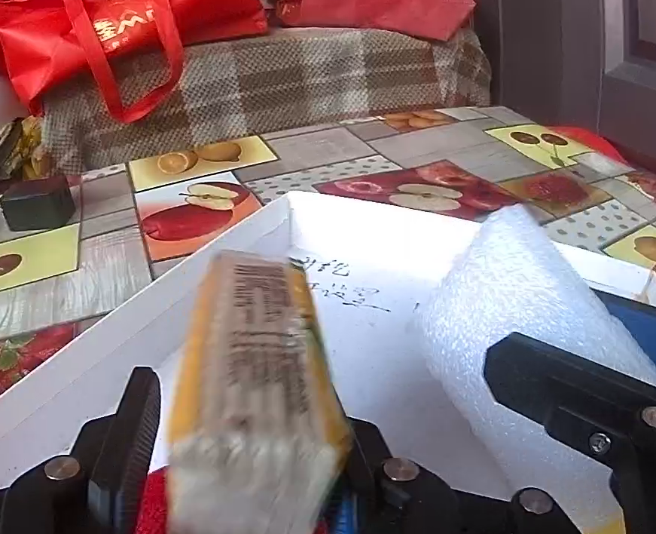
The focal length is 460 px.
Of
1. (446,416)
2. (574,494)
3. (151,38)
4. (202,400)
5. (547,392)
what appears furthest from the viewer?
(151,38)

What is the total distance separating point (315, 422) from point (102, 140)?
63.4cm

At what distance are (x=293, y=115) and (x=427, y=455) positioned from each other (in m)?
0.59

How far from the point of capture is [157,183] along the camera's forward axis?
44.7 cm

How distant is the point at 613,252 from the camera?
0.33 metres

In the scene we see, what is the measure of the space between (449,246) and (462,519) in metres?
0.22

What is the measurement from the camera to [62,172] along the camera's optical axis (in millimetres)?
577

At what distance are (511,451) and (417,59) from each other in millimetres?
663

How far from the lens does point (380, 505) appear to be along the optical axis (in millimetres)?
77

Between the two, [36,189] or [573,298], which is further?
[36,189]

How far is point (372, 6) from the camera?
24.82 inches

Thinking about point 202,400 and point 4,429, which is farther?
point 4,429

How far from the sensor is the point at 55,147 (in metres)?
0.56

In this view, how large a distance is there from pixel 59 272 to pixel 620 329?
34.3cm

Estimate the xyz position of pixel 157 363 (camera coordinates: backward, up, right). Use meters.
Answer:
(-0.217, -0.048, -0.084)

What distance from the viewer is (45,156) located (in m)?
0.56

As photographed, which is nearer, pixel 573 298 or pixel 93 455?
pixel 93 455

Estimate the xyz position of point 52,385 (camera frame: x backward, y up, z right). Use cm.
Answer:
(-16.3, -5.0, -11.2)

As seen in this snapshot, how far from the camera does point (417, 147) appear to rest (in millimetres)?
514

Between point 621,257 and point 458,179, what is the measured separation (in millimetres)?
181

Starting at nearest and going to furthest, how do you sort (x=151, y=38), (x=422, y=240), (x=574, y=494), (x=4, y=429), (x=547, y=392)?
(x=547, y=392) < (x=574, y=494) < (x=4, y=429) < (x=422, y=240) < (x=151, y=38)

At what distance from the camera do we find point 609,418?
0.08 m

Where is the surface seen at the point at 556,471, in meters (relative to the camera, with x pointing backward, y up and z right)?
(-0.123, -0.061, 0.075)
